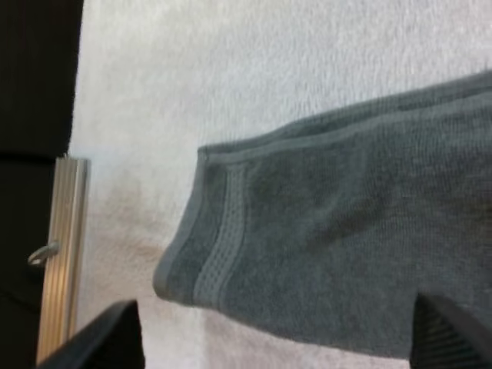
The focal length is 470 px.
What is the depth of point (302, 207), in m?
0.326
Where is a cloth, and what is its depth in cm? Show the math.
Pixel: (313, 236)
Opposite edges: (322, 115), (322, 344)
Apparent span = 344 - 115 = 229 px
Real span: about 15.2 cm
Depth = focal length * real span / apparent span = 470 * 15.2 / 229 = 31.2 cm
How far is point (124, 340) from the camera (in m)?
0.096
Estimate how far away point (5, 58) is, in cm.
78.4
